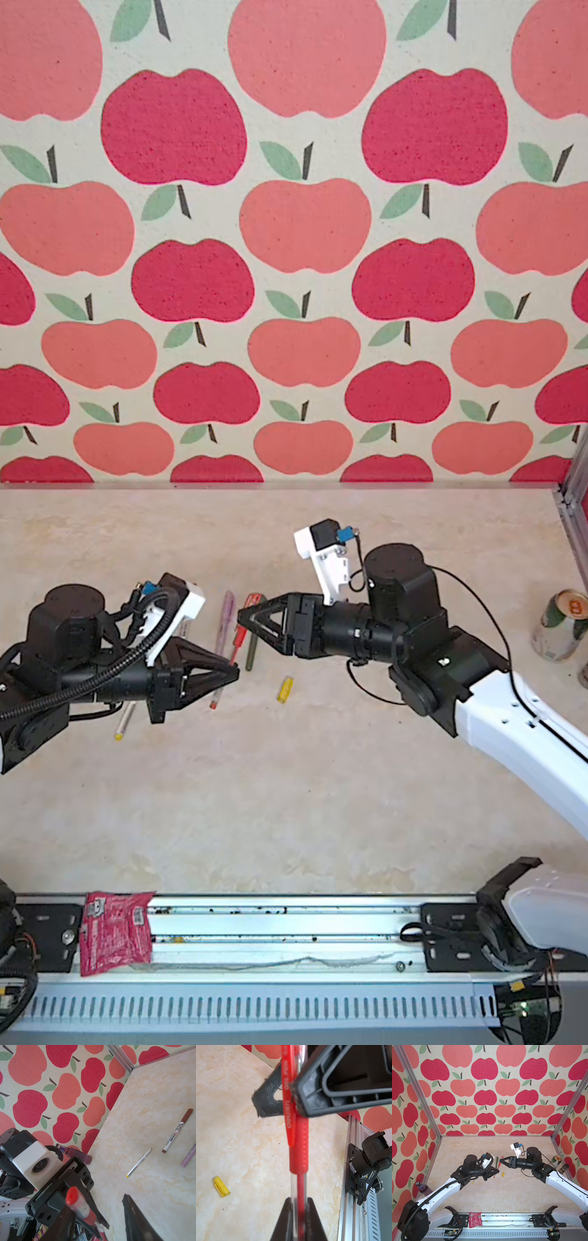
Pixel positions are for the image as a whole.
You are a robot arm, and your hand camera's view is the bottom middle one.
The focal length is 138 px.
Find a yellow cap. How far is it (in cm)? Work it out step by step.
Location: (222, 1189)
Endpoints: (214, 1178), (227, 1195)
Span in the image = √((227 − 214)² + (1195 − 1178)²) = 21 px
Actual span ≈ 4.2 cm
Distance = focal length × actual span ÷ span in the image = 138 × 4.2 ÷ 21 = 27.6 cm
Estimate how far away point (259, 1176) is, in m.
0.324
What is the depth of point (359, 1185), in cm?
42.8
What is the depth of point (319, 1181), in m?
0.389
